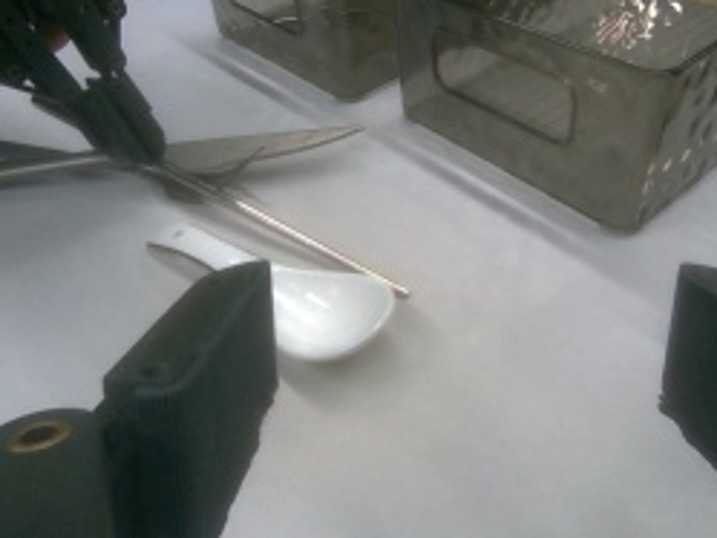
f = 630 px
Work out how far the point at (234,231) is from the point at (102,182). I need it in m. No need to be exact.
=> approx. 0.09 m
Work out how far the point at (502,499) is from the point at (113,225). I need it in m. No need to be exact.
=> approx. 0.22 m
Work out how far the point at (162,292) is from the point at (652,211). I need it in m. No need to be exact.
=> approx. 0.21 m
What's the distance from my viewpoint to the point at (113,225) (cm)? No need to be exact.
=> approx. 31 cm
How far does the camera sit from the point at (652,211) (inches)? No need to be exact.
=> approx. 10 in
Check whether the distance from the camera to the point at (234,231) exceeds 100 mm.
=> yes
